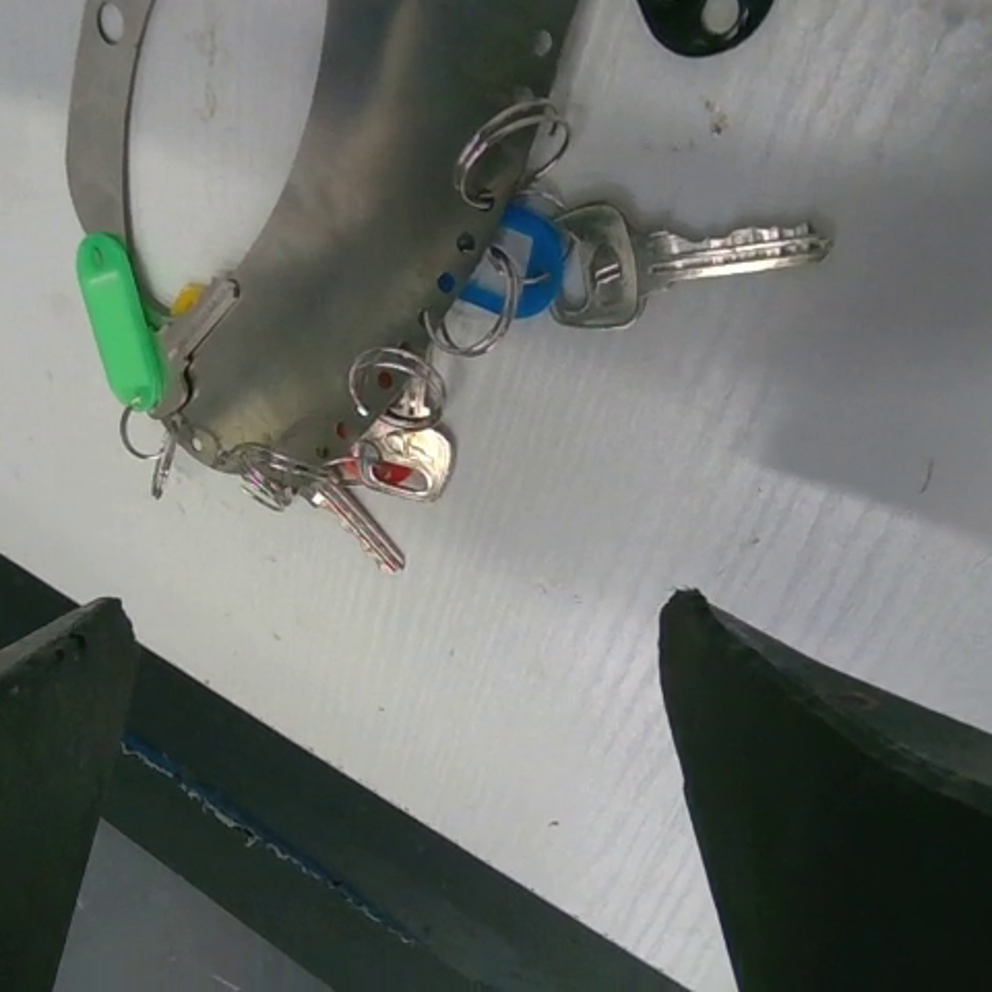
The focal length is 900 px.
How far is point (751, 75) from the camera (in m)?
0.147
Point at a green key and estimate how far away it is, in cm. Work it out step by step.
Position in the image: (129, 352)
Opposite edges: (95, 235), (146, 407)
Span in the image = sqrt((146 - 95)^2 + (407 - 235)^2) = 179 px
Actual span ≈ 4.7 cm
Distance = focal length * actual span / span in the image = 900 * 4.7 / 179 = 23.6 cm
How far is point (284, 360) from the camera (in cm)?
21.9
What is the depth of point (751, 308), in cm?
16.3
